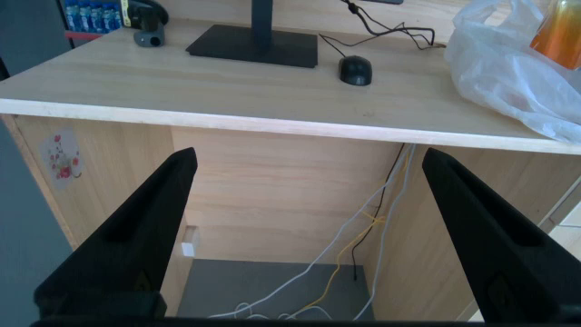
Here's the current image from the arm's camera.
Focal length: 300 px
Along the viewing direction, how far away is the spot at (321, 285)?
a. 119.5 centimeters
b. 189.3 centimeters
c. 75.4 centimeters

a

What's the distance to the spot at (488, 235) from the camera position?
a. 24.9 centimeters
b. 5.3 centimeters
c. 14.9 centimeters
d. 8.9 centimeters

d

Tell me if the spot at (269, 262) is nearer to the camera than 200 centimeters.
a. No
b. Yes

b

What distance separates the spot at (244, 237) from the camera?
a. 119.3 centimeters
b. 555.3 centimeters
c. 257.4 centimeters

a

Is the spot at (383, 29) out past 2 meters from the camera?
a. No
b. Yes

a

